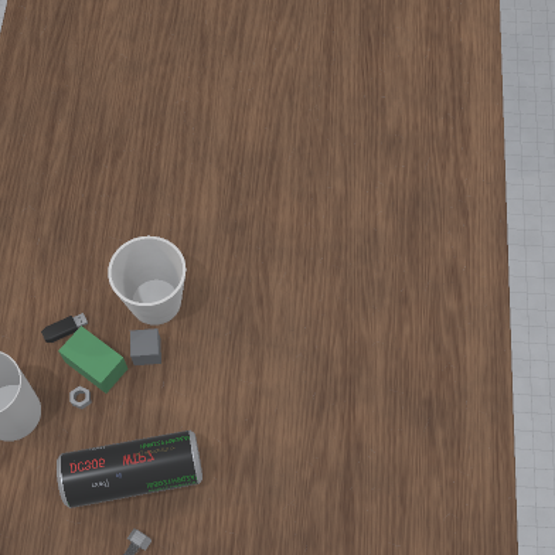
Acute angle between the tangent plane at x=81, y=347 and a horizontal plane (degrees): 0 deg
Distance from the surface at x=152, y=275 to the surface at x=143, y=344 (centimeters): 8.8 centimetres
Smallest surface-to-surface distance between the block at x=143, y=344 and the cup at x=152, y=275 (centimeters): 1.2 centimetres
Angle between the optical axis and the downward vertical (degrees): 26 deg
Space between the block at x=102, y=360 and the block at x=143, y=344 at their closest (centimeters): 0.7 centimetres
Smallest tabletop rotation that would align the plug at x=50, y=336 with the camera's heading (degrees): 61 deg
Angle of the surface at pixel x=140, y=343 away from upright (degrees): 90 deg
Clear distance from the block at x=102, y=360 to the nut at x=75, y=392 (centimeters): 0.9 centimetres
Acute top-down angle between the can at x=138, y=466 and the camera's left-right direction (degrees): 11 deg
